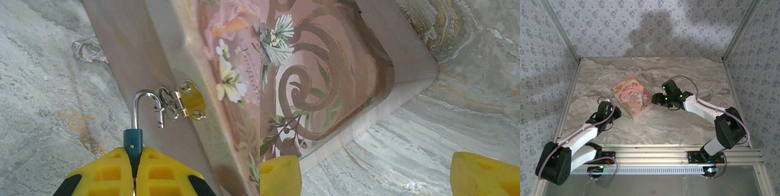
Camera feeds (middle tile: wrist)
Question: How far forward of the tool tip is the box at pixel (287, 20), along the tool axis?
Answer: 6.8 cm

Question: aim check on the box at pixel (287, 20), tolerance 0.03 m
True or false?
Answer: false

